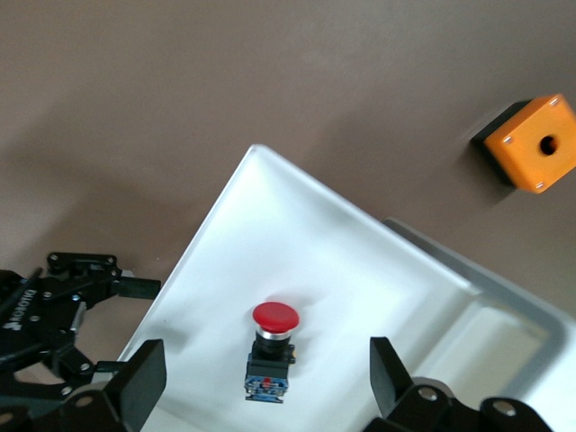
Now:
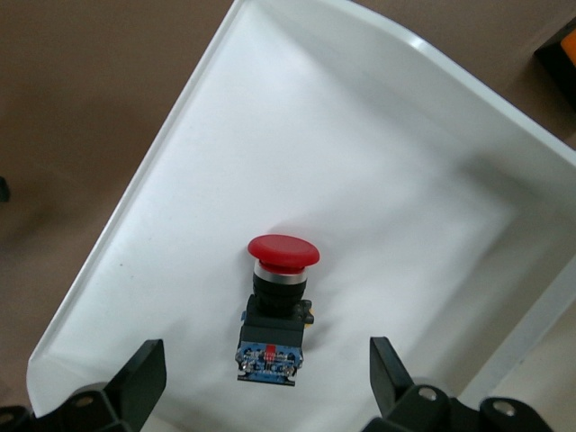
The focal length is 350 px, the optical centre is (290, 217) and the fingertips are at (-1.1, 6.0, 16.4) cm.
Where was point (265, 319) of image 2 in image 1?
[263, 361]
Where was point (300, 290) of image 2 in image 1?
[286, 342]
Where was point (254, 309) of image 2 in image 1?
[256, 354]
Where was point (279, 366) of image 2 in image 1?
[272, 391]
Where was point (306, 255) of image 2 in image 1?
[290, 321]
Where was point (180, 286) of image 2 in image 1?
[205, 335]
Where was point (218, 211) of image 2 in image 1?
[231, 287]
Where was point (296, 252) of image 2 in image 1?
[283, 319]
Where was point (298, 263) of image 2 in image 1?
[284, 327]
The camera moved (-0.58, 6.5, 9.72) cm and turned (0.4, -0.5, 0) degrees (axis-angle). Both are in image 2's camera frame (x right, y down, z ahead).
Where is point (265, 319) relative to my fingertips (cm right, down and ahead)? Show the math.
Same point in image 1: (263, 361)
Lens distortion: small
Corrected for the turn = (263, 361) rotated by (-0.4, 0.5, 0) degrees = (266, 364)
Parallax in y = 364 - 319 = 45 px
Pixels from centre = 364 - 217 = 147 px
Depth = (focal length * move down - pixels from centre * move ahead) / parallax = (350 * 6.5 - 147 * 9.72) / 45 = (2275 - 1428.84) / 45 = 846.16 / 45 = 18.8 cm
Right of the camera = (x - centre x) * depth / focal length = (265 - 290) * 18.8 / 350 = -1.3 cm
Down from the camera = (y - centre y) * depth / focal length = (319 - 217) * 18.8 / 350 = 5.5 cm
Offset = (right, down, depth) - fingertips = (-1.3, 5.5, 18.8) - (-1.1, 6.0, 16.4) = (-0.2, -0.5, 2.4) cm
If I closed now, would that point be between the fingertips? no
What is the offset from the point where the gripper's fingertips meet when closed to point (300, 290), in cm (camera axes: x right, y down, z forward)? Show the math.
Same point in image 1: (286, 342)
Lens distortion: small
Corrected for the turn = (286, 342) rotated by (-0.4, 0.5, 0) degrees = (289, 345)
Parallax in y = 345 - 290 = 55 px
Pixels from centre = 345 - 217 = 128 px
Depth = (focal length * move down - pixels from centre * move ahead) / parallax = (350 * 6.5 - 128 * 9.72) / 55 = (2275 - 1244.16) / 55 = 1030.84 / 55 = 18.7 cm
Right of the camera = (x - centre x) * depth / focal length = (300 - 290) * 18.7 / 350 = 0.5 cm
Down from the camera = (y - centre y) * depth / focal length = (290 - 217) * 18.7 / 350 = 3.9 cm
Offset = (right, down, depth) - fingertips = (0.5, 3.9, 18.7) - (-1.1, 6.0, 16.4) = (1.6, -2.1, 2.3) cm
If I closed now, would that point be between the fingertips? no
